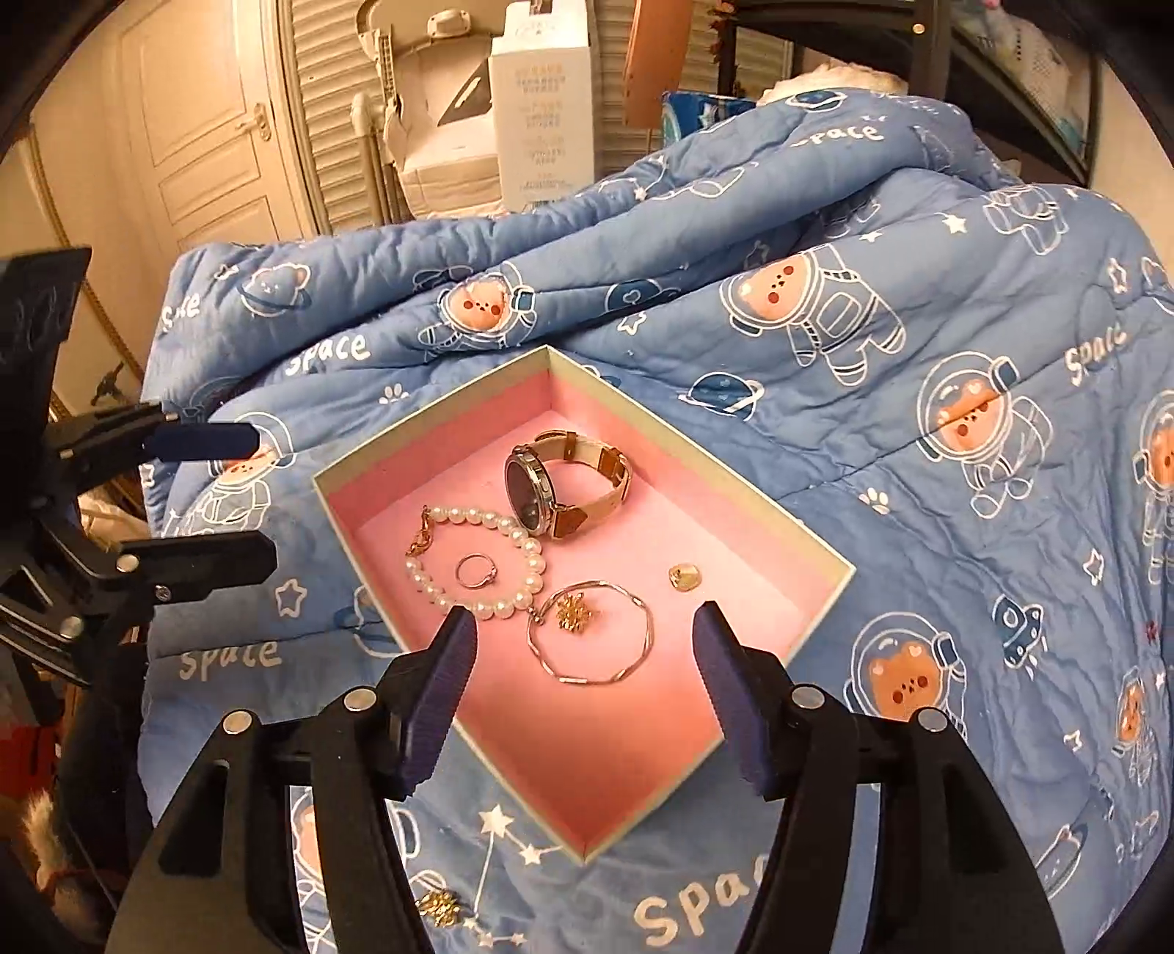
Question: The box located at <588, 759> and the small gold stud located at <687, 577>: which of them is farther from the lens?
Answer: small gold stud

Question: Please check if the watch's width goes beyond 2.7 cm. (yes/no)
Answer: Yes.

